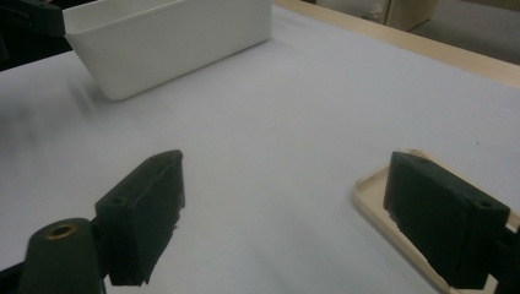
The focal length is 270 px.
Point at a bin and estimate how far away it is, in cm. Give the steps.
Position in the image: (172, 42)
Edge pixels: (74, 50), (243, 50)
Span in pixels = 243 - 74 = 169 px
Actual span ≈ 21.3 cm
Distance from the camera = focal length * actual span / span in pixels = 270 * 21.3 / 169 = 34.0 cm
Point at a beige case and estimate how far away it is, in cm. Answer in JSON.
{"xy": [377, 205], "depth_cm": 21.2}
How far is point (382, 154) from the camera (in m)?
0.247
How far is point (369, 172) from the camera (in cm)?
23.3
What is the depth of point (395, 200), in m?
0.090
